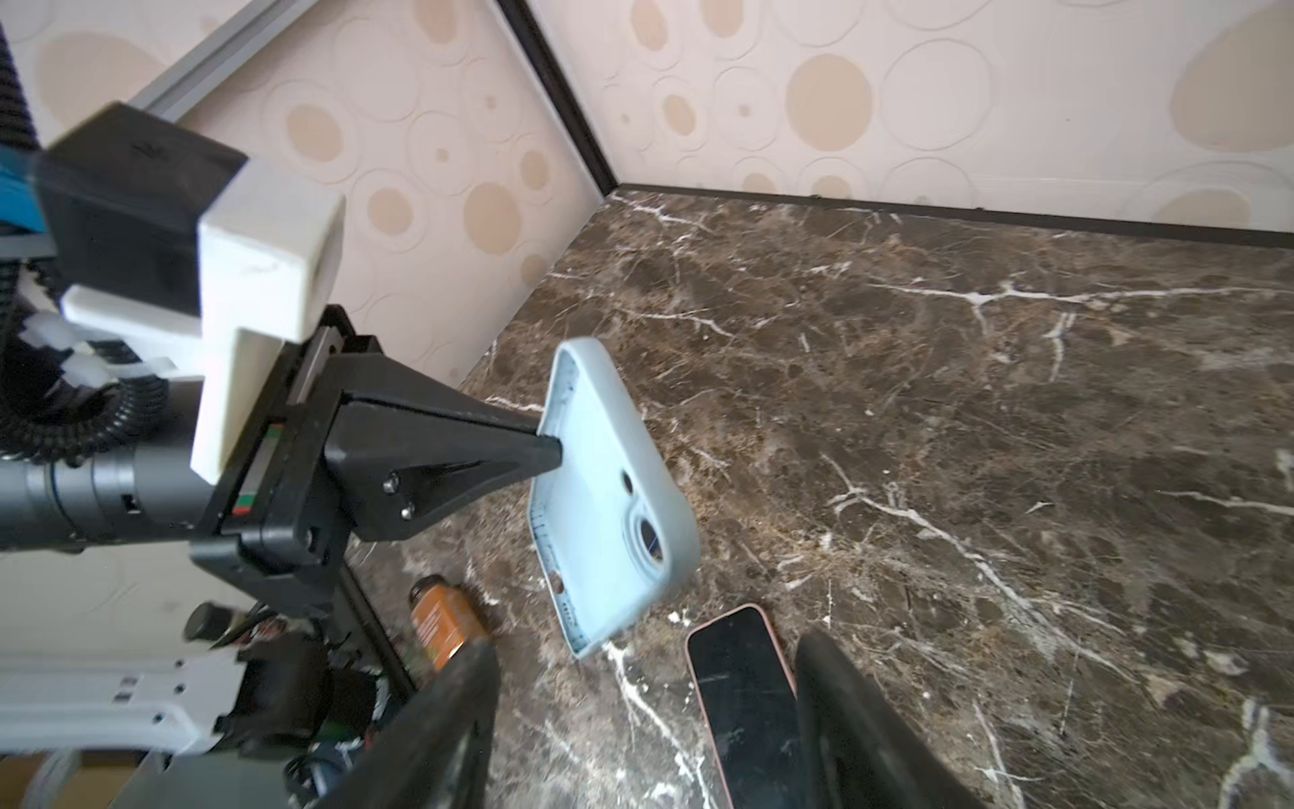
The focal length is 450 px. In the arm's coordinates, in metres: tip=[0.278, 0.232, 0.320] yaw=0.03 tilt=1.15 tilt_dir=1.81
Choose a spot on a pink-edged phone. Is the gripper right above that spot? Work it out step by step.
Pink-edged phone: pixel (742, 700)
Going straight down, the gripper lands at: (826, 728)
Error right in the image ≈ -0.056 m
Error up in the image ≈ 0.019 m
Image right, in the arm's axes = (cos(yaw), sin(yaw)) = (cos(0.03), sin(0.03)) = (1.000, 0.030)
Image up, in the arm's axes = (-sin(yaw), cos(yaw)) = (-0.030, 1.000)
Move = error right × image right + error up × image up = -0.056 × (1.000, 0.030) + 0.019 × (-0.030, 1.000) = (-0.057, 0.017) m
Target = tip + move = (0.278, 0.232) + (-0.057, 0.017) = (0.221, 0.249) m
Length of the move = √((-0.057)² + 0.017²) = 0.059 m
Lined up (within 0.02 m)? 0.059 ≥ 0.02, so no
